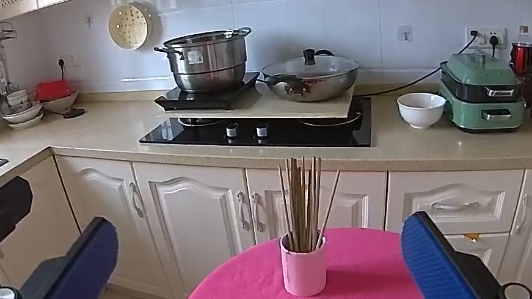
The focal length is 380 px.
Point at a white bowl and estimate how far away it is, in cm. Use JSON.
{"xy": [421, 110], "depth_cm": 105.2}
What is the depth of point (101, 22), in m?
1.75
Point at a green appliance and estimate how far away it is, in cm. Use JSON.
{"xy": [479, 86], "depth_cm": 94.9}
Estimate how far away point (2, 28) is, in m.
1.59
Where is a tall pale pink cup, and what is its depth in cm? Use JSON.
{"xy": [303, 267], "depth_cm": 62.2}
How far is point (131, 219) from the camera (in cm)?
132.2
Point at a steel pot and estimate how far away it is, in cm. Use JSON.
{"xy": [306, 77], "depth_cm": 111.8}
